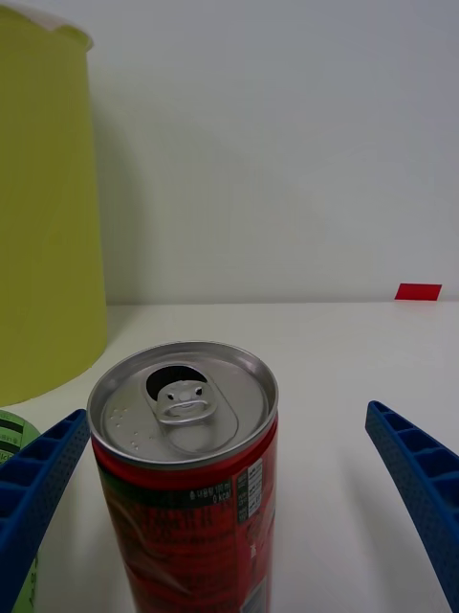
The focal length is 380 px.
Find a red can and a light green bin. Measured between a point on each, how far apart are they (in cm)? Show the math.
Red can: pixel (191, 479), depth ≈ 8.5 cm
Light green bin: pixel (43, 212), depth ≈ 23.0 cm
Offset across the image ≈ 14.4 cm
Depth offset = 23.0 − 8.5 = 14.5 cm
Straight-line distance = √(offset across the image² + depth offset²) = √(14.4² + 14.5²) = 20.4 cm
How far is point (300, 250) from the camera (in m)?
0.38
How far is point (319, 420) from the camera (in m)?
0.24
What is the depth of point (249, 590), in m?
0.11
